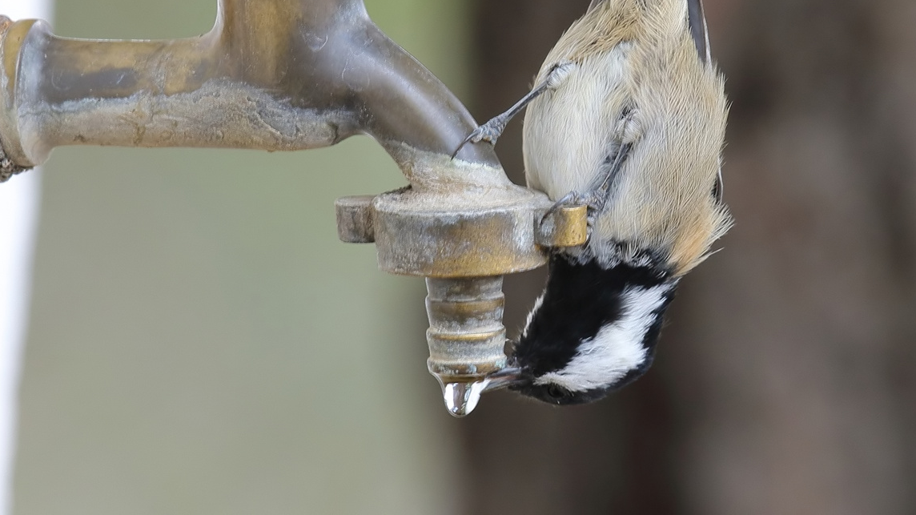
How far off is the faucet spout from whoever took this picture? (Unit: centimetres)
approximately 34.1 cm

Point (353, 89) nearer to the lens than point (614, 347)?
yes

Camera distance of point (385, 117)? (Unit: centimetres)
approximately 34.4 cm

What depth does the camera see point (319, 9) at? (Unit: centimetres)
approximately 34.1 cm

What's the length of the vector from the faucet spout at (243, 75) to point (353, 89)? (Unit: centimetres)
approximately 1.8 cm

